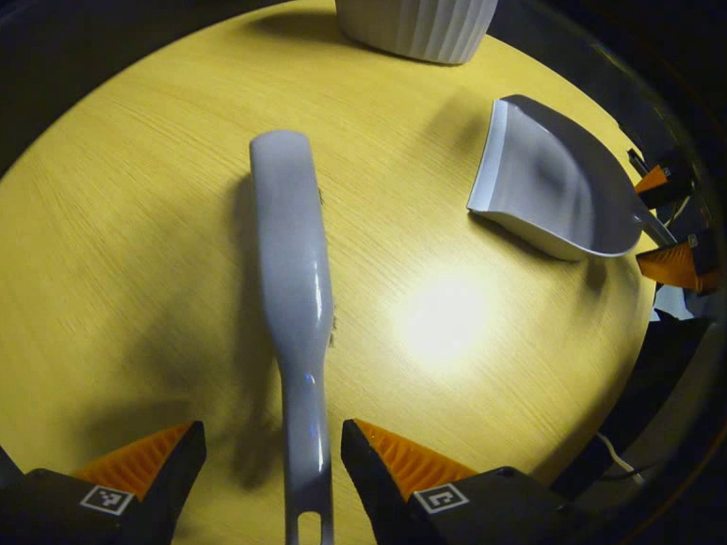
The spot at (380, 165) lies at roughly eight inches from the camera.
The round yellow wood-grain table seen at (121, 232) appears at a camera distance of six inches.
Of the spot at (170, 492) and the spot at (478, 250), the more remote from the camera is the spot at (478, 250).
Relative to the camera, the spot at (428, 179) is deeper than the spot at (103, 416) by four inches.
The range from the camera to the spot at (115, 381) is five inches.
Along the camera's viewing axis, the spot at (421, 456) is four inches out.
